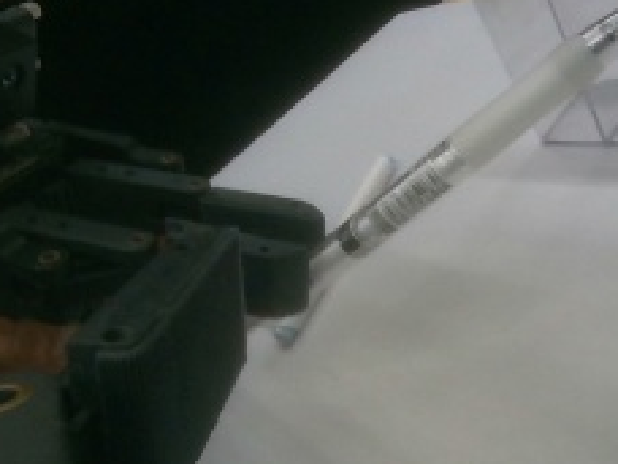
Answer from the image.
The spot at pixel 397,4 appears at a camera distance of 1.48 m.
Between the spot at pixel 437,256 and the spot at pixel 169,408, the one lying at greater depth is the spot at pixel 437,256.
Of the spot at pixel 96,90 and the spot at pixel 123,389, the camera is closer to the spot at pixel 123,389.
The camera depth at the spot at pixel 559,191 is 0.27 m.
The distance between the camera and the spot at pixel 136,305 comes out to 0.08 m.
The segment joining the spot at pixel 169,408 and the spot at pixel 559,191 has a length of 0.24 m.
